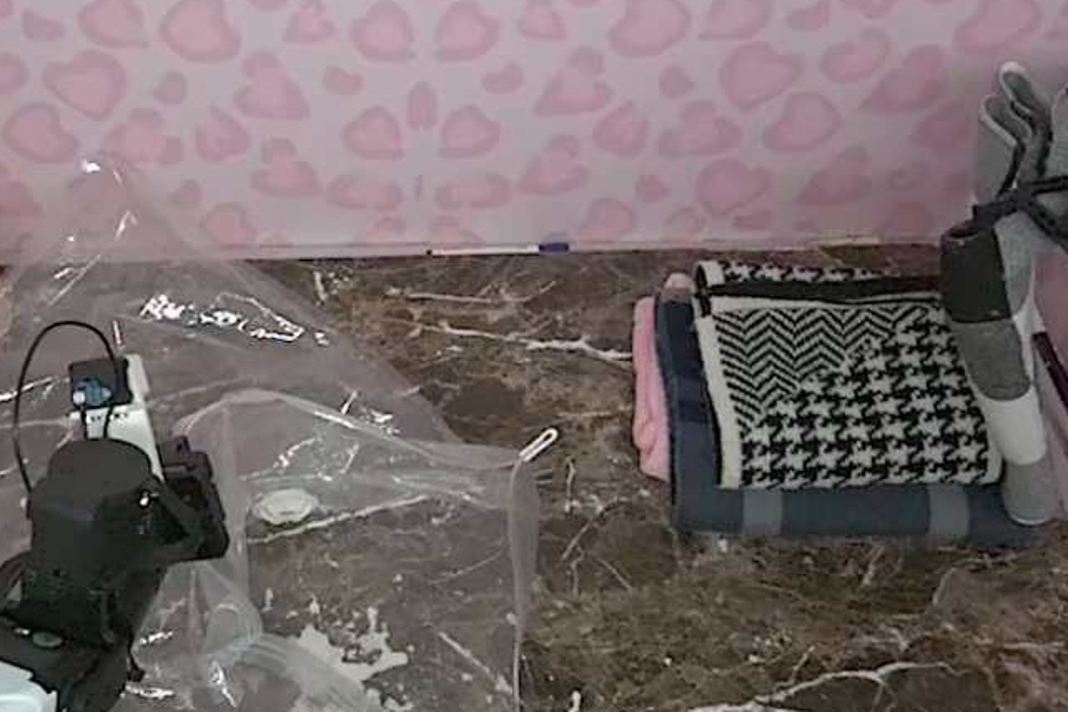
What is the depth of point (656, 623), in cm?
97.8
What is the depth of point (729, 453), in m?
0.99
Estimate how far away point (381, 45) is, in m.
1.10
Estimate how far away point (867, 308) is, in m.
1.05
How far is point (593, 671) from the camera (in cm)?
95.4
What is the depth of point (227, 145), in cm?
117.8
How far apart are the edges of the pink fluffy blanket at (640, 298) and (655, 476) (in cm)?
19.2
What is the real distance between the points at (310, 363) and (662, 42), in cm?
42.2
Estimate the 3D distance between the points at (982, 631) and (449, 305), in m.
0.53
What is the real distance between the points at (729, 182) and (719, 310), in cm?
22.3
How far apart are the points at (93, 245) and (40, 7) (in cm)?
21.4
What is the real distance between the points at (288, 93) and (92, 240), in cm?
22.5
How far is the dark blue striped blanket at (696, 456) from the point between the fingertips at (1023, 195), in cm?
31.0
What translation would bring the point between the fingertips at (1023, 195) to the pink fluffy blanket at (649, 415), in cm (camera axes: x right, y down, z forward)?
-21.9, 16.4, 19.2
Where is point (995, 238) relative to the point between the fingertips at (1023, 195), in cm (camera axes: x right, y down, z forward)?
-4.7, 3.6, -5.2
